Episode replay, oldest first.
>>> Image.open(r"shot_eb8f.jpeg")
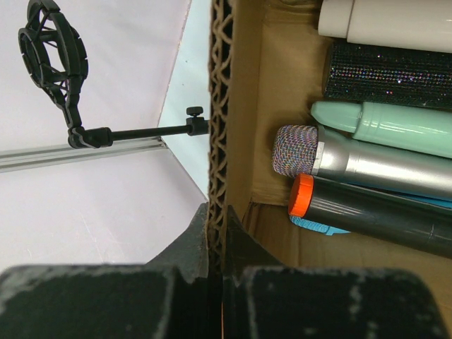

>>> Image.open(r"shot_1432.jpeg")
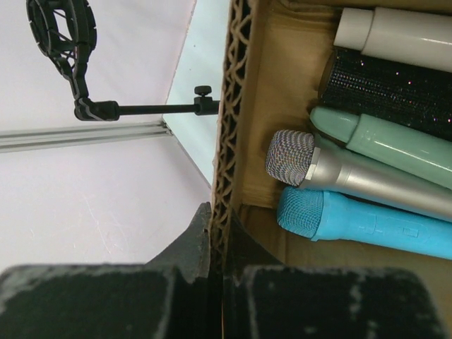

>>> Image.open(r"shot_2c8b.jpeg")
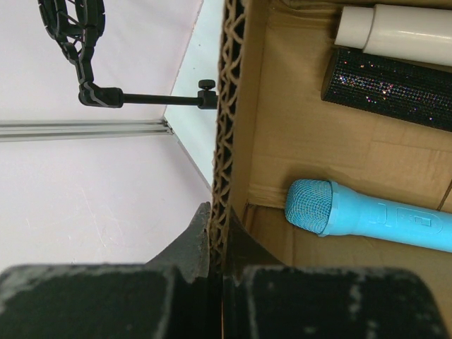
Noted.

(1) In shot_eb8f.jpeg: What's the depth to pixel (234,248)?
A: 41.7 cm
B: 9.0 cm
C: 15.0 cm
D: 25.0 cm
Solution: B: 9.0 cm
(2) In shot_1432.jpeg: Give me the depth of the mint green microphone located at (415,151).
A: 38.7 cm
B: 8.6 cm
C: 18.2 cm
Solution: C: 18.2 cm
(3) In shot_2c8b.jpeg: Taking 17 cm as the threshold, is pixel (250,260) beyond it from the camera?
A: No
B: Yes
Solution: A: No
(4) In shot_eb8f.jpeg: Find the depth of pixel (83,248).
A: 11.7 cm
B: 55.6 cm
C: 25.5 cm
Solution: B: 55.6 cm
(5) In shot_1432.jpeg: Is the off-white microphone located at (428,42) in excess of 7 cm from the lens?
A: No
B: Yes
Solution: B: Yes
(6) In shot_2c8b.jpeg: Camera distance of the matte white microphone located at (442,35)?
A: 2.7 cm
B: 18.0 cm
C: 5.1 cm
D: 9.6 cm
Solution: B: 18.0 cm
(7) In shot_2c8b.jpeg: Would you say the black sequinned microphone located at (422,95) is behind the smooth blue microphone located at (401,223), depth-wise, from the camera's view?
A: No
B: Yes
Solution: A: No
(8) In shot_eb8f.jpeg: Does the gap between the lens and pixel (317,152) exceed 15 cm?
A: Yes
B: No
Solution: A: Yes
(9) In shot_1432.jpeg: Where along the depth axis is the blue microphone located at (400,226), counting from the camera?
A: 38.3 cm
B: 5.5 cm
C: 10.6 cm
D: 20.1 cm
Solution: D: 20.1 cm
